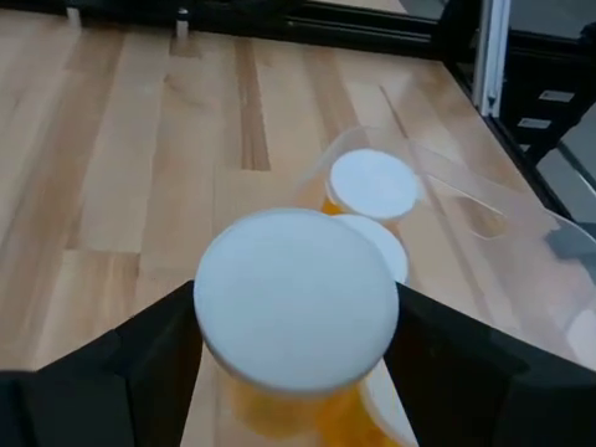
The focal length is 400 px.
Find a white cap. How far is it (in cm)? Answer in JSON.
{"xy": [296, 289], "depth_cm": 8.6}
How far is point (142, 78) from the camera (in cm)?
36.5
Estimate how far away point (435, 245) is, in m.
0.28
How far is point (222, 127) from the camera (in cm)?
33.7
